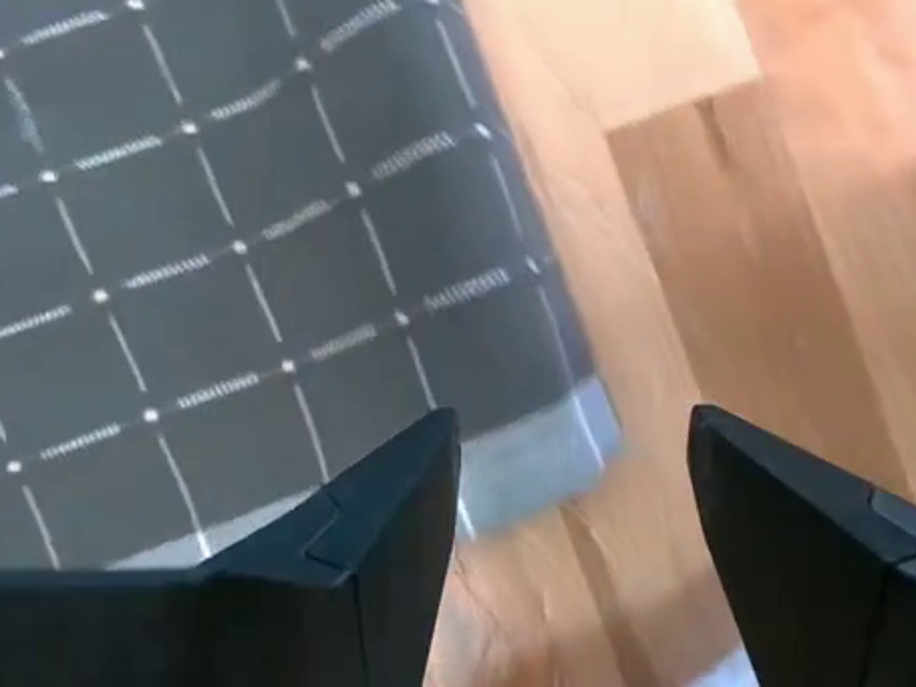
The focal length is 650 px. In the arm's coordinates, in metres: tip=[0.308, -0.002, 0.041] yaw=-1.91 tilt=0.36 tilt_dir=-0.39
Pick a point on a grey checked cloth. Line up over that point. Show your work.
Grey checked cloth: pixel (218, 264)
Where the gripper would land: (559, 400)
Error right in the picture ~ -0.083 m
Error up in the picture ~ 0.032 m
Picture right, in the arm's axes = (cos(yaw), sin(yaw)) = (cos(-1.91), sin(-1.91)) = (-0.333, -0.943)
Picture up, in the arm's axes = (-sin(yaw), cos(yaw)) = (0.943, -0.333)
Move = error right * picture right + error up * picture up = -0.083 * (-0.333, -0.943) + 0.032 * (0.943, -0.333) = (0.058, 0.068) m
Goal = tip + move = (0.308, -0.002) + (0.058, 0.068) = (0.366, 0.066) m
Length of the move = sqrt(0.058**2 + 0.068**2) = 0.089 m
Already lined up (within 0.02 m)? 0.089 >= 0.02, so no
